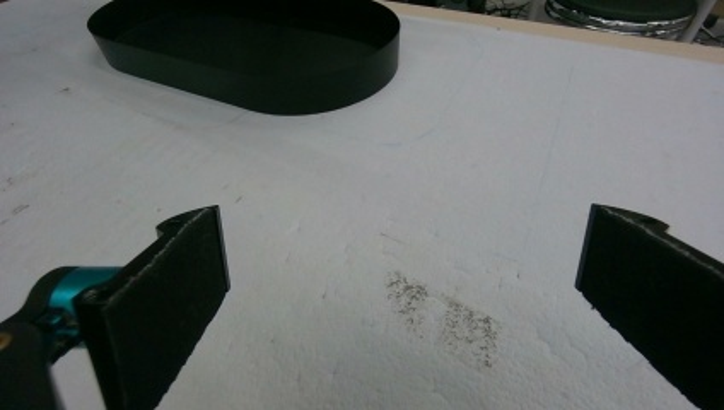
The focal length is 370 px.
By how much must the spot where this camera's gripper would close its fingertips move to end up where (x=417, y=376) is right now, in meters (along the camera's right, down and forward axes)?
(0.012, 0.057, 0.025)

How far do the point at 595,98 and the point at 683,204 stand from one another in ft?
0.334

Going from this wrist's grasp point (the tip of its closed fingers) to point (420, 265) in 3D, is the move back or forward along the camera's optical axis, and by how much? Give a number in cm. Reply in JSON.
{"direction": "forward", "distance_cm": 5.8}

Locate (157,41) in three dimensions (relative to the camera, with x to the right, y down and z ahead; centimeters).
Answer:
(-19.8, -15.8, 35.9)

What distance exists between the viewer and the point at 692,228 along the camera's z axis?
0.178 meters

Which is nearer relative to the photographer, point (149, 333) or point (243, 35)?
point (149, 333)

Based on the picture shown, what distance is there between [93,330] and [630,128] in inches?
11.15

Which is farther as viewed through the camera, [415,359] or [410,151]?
[410,151]

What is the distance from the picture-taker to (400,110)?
0.259m

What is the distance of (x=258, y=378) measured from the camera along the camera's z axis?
0.456 ft

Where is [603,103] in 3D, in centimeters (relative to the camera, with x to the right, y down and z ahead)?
(16.6, -7.0, 25.3)

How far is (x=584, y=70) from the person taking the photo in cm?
28.5

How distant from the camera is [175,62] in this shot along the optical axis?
0.896ft

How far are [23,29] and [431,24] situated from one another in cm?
43.9

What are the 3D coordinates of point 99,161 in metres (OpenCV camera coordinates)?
(-0.167, -0.027, 0.235)

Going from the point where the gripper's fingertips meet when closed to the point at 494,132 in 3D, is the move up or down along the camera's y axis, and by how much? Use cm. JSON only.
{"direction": "up", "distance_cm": 5.3}

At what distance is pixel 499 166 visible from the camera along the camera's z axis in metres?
0.215

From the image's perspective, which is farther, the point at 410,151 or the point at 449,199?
the point at 410,151

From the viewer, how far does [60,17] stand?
426 mm

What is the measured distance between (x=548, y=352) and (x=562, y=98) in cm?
19.1

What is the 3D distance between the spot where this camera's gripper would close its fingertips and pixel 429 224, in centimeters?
7.9

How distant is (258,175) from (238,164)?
18mm

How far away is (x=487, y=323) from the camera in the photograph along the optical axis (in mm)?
150

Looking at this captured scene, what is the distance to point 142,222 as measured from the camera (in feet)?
0.644

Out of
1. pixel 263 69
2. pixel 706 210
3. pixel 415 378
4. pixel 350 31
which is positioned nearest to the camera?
pixel 415 378

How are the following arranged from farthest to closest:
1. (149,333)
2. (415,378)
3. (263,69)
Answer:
(263,69) → (415,378) → (149,333)

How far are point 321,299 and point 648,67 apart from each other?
0.306 m
